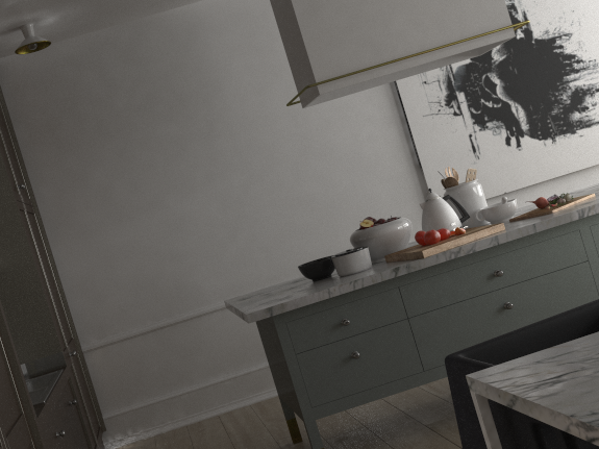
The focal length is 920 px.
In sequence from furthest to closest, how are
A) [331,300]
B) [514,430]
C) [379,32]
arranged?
[379,32]
[331,300]
[514,430]

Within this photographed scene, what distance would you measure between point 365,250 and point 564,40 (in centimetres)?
269

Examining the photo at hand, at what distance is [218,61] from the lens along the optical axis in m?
5.49

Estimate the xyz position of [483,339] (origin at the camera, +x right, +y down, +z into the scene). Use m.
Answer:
(0.73, 0.46, 3.79)

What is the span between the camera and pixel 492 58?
18.8 feet

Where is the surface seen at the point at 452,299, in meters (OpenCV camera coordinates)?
(0.61, 0.30, 3.77)

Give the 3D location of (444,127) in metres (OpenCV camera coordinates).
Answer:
(0.86, -0.58, 5.68)

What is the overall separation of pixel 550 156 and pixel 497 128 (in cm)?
37

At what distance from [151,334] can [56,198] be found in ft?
3.20

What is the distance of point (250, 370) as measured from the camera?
5467 millimetres

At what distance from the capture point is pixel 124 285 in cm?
536

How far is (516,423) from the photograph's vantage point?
2.20 m

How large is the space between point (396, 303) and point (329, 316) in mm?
273

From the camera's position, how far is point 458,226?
13.5ft

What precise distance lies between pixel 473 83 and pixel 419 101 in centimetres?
35

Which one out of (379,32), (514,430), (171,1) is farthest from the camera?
(171,1)

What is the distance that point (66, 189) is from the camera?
5.32m

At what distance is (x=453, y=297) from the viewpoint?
377 cm

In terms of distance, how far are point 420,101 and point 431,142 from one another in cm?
25

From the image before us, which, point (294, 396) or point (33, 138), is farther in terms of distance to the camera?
point (33, 138)

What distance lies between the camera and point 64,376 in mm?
4038

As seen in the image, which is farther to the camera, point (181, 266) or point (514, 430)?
point (181, 266)

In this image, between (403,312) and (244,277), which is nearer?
(403,312)
